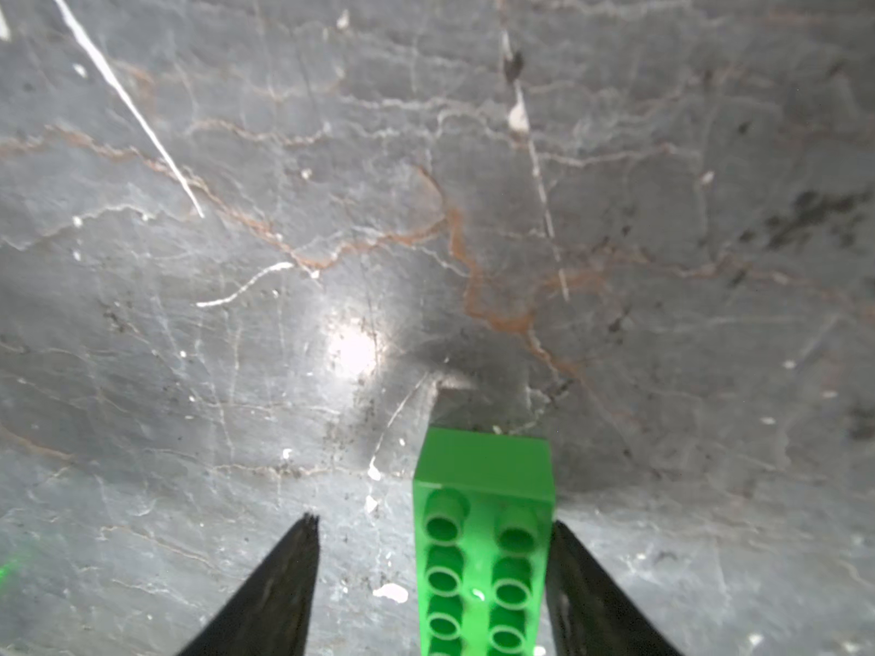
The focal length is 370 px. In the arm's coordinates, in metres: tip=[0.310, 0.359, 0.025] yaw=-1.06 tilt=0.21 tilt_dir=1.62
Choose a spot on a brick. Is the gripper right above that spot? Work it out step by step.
Brick: pixel (483, 540)
Where the gripper would land: (437, 539)
Error right in the picture ≈ 0.012 m
Error up in the picture ≈ 0.009 m
Picture right, in the arm's axes = (cos(yaw), sin(yaw)) = (cos(-1.06), sin(-1.06)) = (0.489, -0.872)
Picture up, in the arm's axes = (-sin(yaw), cos(yaw)) = (0.872, 0.489)
Move = error right × picture right + error up × picture up = 0.012 × (0.489, -0.872) + 0.009 × (0.872, 0.489) = (0.014, -0.006) m
Target = tip + move = (0.310, 0.359) + (0.014, -0.006) = (0.324, 0.353) m
Length of the move = √(0.014² + (-0.006)²) = 0.015 m
Lined up (within 0.02 m)? 0.015 < 0.02, so yes
